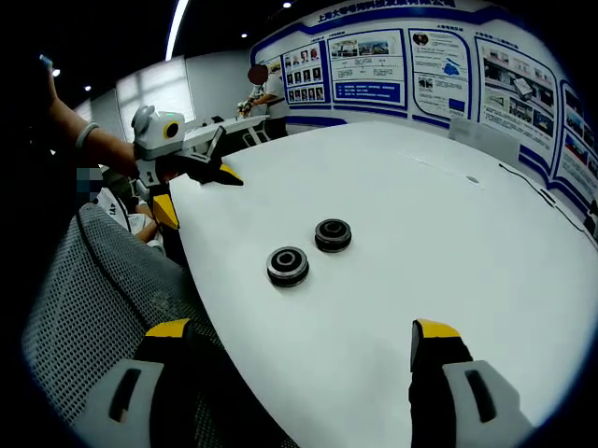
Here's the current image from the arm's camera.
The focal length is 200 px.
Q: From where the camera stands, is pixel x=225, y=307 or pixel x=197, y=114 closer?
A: Pixel x=225, y=307.
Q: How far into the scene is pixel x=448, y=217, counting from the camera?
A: 25.8 cm.
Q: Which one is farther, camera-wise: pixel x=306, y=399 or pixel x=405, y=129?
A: Pixel x=405, y=129.
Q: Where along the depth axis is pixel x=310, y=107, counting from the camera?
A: 283.0 cm.
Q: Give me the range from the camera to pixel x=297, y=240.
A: 25.1 cm.
